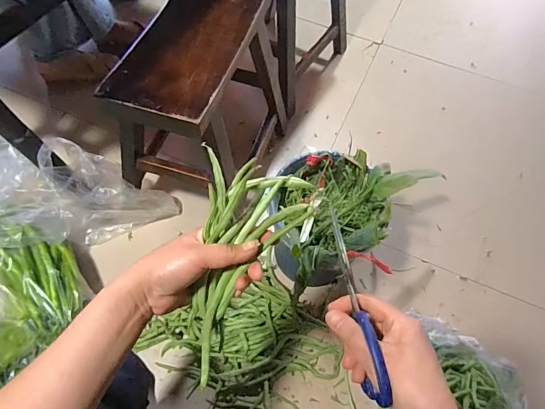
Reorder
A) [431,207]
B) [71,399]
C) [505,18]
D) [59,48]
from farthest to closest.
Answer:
[505,18] → [59,48] → [431,207] → [71,399]

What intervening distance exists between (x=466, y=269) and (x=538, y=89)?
694 mm

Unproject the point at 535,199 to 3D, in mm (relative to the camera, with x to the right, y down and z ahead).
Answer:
(720, -13, 1019)

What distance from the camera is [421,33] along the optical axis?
1.32 m

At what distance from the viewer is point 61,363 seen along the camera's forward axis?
31.3 cm

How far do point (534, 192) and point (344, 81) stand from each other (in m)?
0.64

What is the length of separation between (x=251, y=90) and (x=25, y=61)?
0.73 meters

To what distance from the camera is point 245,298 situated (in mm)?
825

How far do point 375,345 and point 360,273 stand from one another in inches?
24.04

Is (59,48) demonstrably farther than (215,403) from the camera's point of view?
Yes

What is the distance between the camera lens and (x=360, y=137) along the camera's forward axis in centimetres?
112.1

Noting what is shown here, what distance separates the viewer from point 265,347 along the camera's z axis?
0.80m

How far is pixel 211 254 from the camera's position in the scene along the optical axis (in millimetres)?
347

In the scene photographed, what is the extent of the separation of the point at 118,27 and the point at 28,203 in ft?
2.25

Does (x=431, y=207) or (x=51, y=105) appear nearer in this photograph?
(x=431, y=207)

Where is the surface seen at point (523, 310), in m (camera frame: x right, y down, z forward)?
(0.596, 0.252, 0.882)

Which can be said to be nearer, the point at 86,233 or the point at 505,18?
the point at 86,233

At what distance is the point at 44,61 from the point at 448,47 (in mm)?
1306

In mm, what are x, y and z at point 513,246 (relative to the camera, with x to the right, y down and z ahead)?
(617, 109, 952)

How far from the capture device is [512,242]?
0.96 meters

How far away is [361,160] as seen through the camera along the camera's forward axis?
2.410 ft

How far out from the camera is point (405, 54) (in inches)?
50.51

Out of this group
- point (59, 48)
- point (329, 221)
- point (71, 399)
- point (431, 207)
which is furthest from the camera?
point (59, 48)
